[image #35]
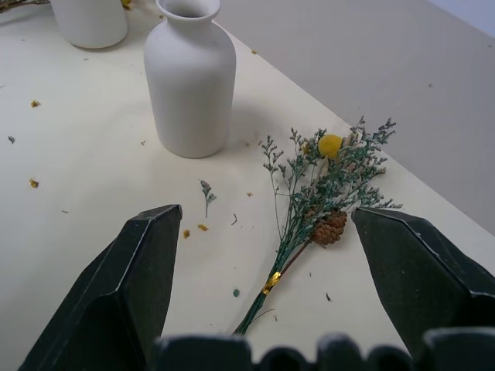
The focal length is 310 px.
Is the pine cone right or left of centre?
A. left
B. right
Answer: B
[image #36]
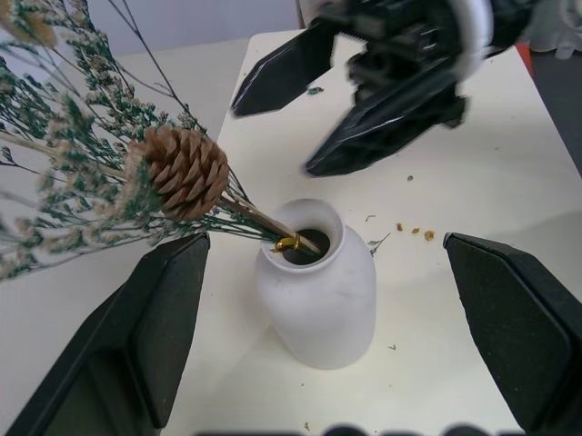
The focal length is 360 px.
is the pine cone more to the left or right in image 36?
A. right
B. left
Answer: B
